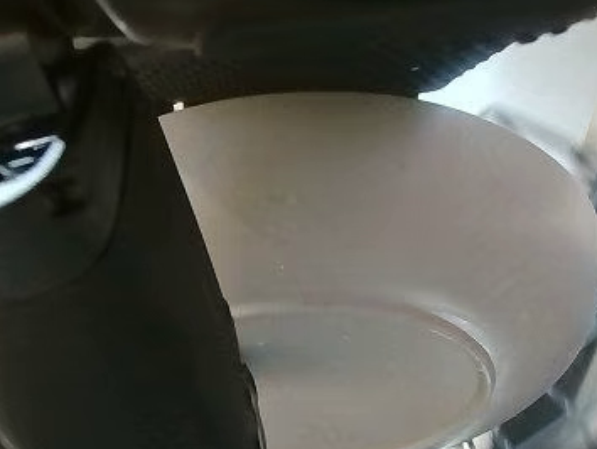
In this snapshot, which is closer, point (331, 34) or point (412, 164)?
point (331, 34)

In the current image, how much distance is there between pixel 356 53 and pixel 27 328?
0.163ft

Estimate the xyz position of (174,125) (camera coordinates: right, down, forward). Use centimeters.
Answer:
(-2.1, -1.6, 8.6)

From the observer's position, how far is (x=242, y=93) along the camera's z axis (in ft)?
0.282

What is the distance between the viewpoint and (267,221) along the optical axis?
9.9 cm

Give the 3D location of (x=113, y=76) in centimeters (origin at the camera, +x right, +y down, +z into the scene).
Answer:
(-1.8, -1.4, 5.1)

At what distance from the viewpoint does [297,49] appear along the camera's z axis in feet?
0.208

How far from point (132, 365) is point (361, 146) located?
0.189ft

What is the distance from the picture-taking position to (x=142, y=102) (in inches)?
2.12

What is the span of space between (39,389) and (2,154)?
0.028 m

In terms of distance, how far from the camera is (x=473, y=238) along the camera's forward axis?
10.7cm

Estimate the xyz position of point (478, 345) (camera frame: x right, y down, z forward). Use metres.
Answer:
(0.042, 0.028, 0.121)

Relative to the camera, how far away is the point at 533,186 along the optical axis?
0.107 metres

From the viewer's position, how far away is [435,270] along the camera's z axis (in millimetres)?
107

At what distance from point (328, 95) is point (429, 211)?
0.101 feet

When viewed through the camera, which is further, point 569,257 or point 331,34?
point 569,257

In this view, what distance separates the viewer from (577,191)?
113 millimetres

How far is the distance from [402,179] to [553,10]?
4.2cm

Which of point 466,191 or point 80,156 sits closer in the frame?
point 80,156

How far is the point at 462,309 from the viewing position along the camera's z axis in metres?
0.114
